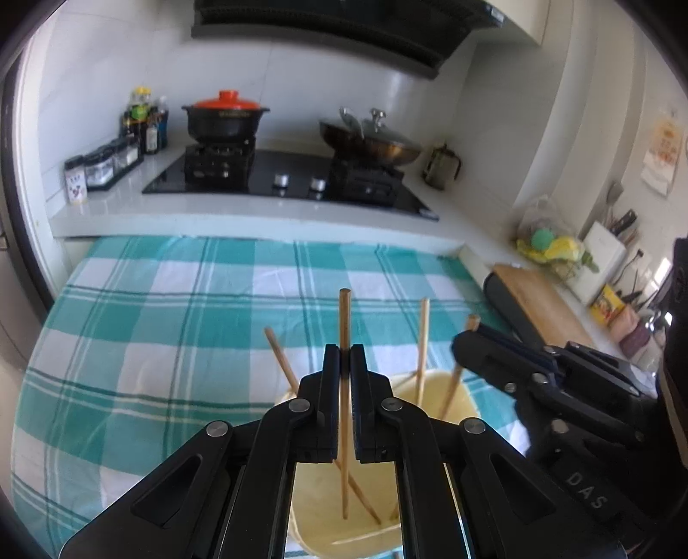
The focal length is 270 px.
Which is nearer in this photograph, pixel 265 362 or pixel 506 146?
pixel 265 362

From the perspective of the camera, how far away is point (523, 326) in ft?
1.42

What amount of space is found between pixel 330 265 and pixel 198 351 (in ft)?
0.94

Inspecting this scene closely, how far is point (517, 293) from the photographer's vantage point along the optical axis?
0.47m

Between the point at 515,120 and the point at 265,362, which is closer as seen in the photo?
the point at 265,362

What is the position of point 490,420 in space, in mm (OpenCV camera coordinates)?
(217, 199, 307)

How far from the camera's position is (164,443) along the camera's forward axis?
195 millimetres

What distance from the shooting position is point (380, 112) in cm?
64.8

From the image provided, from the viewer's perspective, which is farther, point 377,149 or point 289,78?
point 289,78

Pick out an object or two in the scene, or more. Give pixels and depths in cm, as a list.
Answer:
- lidded wok (370,138): 56.9 cm
- raised hob (284,181): 56.6 cm
- wooden cutting board (538,301): 45.7 cm
- red-lidded pot (226,116): 50.4 cm
- pale yellow holder cup (434,393): 21.5 cm

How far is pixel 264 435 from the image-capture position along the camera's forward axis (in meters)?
0.06

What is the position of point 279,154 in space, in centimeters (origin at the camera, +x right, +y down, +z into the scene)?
(-21.4, -44.9, 82.0)

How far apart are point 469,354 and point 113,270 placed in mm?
519

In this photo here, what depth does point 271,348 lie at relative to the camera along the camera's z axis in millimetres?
330

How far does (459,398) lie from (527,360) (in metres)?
0.13

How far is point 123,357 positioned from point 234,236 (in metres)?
0.31

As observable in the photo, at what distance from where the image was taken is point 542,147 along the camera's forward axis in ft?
1.81

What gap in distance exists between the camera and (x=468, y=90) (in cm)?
79.0
